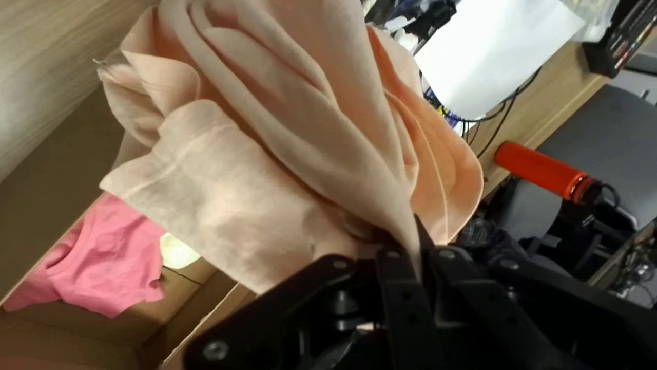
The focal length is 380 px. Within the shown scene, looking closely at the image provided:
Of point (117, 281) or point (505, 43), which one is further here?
point (505, 43)

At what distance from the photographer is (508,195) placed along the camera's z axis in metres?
1.806

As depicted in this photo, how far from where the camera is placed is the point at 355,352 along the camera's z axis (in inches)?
3.48

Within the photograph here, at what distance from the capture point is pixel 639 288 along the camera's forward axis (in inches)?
88.18

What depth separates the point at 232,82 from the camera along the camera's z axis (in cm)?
15.9

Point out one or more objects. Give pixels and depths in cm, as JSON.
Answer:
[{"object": "pink shirt", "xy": [108, 257], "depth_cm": 56.6}]

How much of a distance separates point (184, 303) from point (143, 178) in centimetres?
62.5

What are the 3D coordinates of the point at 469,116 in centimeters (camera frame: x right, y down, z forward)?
(28.8, -14.6, 77.7)

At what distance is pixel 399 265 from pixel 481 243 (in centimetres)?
100.0

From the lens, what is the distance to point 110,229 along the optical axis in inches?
21.37

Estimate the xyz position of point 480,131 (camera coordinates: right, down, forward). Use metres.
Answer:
(0.389, -0.144, 0.976)

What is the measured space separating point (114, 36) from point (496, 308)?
1.783ft

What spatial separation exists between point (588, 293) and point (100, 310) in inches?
27.77

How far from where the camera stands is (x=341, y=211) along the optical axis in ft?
0.516

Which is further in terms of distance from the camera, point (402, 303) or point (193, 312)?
point (193, 312)

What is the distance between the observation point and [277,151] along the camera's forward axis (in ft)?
0.512

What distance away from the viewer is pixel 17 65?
442mm

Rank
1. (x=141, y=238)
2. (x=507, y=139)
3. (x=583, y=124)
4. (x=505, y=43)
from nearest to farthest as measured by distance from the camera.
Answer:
(x=141, y=238) → (x=505, y=43) → (x=507, y=139) → (x=583, y=124)
